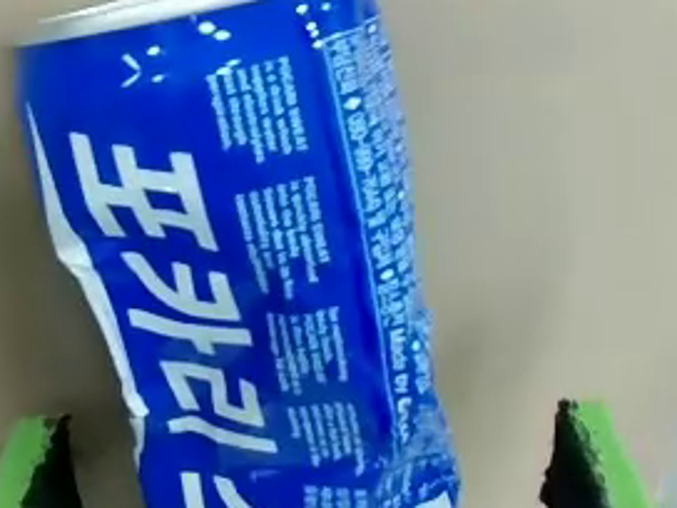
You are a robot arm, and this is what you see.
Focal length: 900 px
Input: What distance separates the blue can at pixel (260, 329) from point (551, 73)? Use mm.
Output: 97mm.
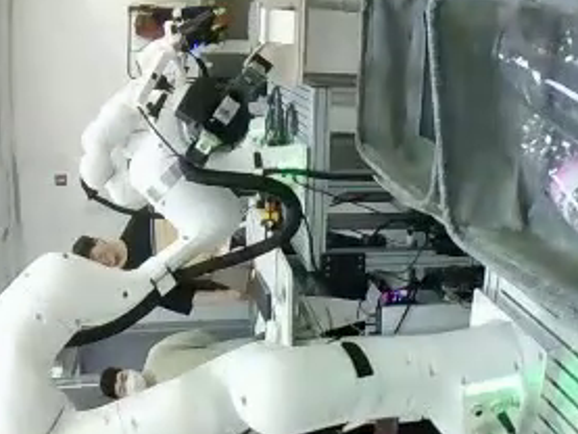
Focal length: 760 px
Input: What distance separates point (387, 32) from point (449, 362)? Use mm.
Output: 438mm.
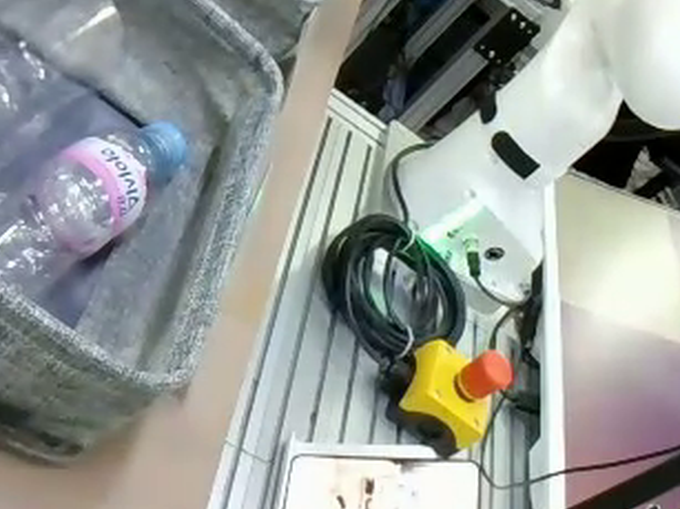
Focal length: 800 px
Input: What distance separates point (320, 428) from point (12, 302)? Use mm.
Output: 424mm.
